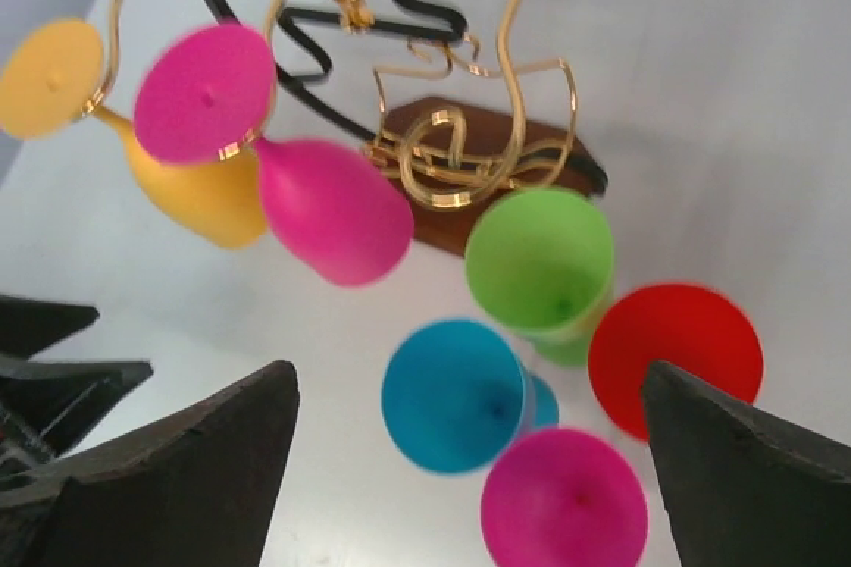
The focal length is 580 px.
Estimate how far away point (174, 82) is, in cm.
26.3
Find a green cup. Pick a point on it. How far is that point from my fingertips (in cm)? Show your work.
Where the fingertips would meet: at (467, 370), depth ≈ 14.9 cm
Green cup: at (540, 250), depth ≈ 35.7 cm
Ahead = object depth − fingertip depth = 35.7 − 14.9 = 20.8 cm
Right of the fingertips ≈ 4.2 cm
Down from the fingertips ≈ -5.1 cm
Total distance = √(ahead² + right² + down²) = √(20.8² + 4.2² + (-5.1)²) = 21.8 cm
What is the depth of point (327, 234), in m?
0.34
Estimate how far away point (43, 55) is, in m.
0.32
